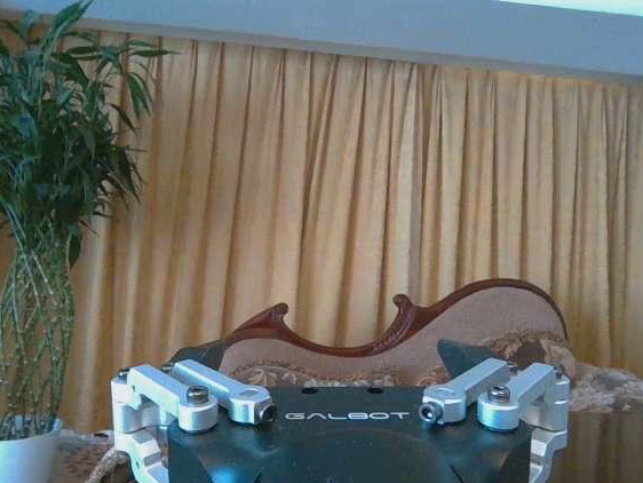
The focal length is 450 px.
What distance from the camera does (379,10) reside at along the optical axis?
6.895ft

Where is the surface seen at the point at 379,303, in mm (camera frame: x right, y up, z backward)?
(331, -360, -2615)

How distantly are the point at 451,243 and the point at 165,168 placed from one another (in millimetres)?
1723

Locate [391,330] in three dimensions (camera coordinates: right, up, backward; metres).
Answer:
(0.325, -0.412, -2.103)

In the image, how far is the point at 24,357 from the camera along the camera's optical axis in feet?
6.019

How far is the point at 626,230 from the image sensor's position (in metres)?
2.861

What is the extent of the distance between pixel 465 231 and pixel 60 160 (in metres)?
2.171

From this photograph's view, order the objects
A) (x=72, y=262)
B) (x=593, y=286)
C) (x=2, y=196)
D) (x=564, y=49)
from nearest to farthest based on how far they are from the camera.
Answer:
(x=2, y=196)
(x=72, y=262)
(x=564, y=49)
(x=593, y=286)

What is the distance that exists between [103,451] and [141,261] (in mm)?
1005

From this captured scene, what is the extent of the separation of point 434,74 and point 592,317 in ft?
5.767

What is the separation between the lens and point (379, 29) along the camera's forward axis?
2276 mm

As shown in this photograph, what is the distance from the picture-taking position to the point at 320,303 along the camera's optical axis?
8.566 feet

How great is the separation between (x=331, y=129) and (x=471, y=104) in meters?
0.895

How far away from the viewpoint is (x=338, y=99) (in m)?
2.699

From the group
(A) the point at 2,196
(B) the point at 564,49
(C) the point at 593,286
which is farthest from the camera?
(C) the point at 593,286

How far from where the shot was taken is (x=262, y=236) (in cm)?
261.0

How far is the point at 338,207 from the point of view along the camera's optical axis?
2.645 meters

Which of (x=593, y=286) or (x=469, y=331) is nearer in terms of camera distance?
(x=469, y=331)

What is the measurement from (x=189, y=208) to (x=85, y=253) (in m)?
0.614

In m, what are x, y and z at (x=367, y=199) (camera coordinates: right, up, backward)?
(0.270, 0.246, -2.669)

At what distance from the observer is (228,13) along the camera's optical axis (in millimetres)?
2200

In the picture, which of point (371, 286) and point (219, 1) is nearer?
point (219, 1)

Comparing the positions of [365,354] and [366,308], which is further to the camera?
[366,308]
